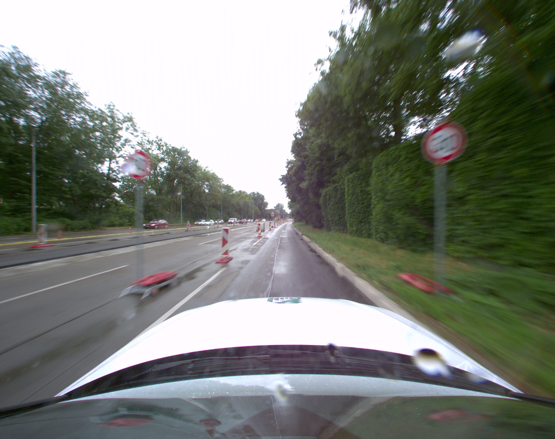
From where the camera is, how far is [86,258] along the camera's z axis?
8488 millimetres

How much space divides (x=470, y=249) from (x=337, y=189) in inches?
517

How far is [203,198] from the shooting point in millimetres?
58265

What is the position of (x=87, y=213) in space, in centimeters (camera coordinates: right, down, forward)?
(-2526, -65, 2697)

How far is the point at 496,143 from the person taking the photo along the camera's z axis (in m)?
4.66

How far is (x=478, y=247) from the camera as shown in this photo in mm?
5302

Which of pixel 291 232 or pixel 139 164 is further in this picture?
pixel 291 232

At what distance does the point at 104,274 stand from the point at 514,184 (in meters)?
10.2

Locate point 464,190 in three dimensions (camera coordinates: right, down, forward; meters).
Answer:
(4.60, -0.68, 5.21)

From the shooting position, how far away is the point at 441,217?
6387 mm

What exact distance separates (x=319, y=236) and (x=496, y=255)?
954 centimetres

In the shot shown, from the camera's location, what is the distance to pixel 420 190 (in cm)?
792

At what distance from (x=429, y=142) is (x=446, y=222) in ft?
13.2

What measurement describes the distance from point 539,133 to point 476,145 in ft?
3.33

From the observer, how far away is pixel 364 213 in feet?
43.5

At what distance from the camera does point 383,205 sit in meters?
8.37

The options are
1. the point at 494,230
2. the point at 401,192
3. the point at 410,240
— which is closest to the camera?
the point at 494,230

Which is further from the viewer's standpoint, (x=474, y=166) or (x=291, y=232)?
(x=291, y=232)

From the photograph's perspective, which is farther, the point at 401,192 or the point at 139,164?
the point at 401,192

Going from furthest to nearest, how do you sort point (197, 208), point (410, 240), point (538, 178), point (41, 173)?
1. point (197, 208)
2. point (41, 173)
3. point (410, 240)
4. point (538, 178)

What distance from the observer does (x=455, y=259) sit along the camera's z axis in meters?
5.94

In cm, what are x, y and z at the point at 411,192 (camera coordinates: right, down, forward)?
(522, -104, 837)

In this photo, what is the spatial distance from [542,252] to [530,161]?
5.86ft
